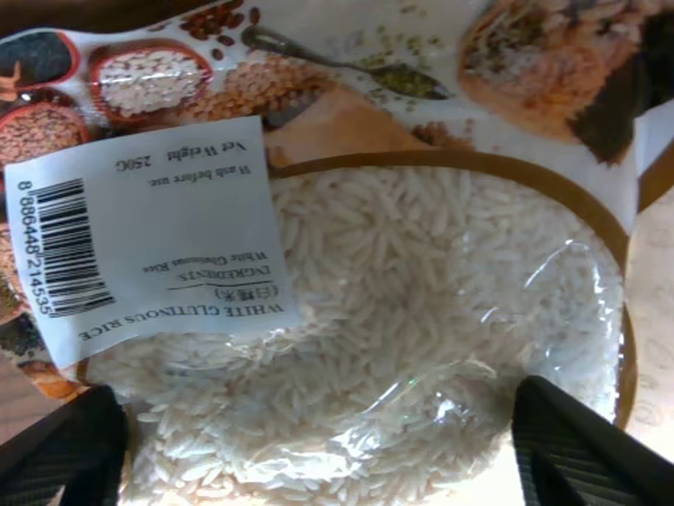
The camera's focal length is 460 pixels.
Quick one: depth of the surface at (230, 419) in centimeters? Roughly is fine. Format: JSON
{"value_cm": 8}
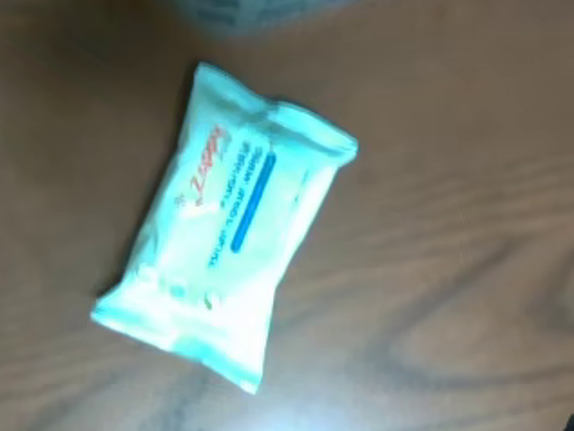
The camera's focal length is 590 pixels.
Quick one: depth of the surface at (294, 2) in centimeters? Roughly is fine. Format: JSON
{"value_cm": 26}
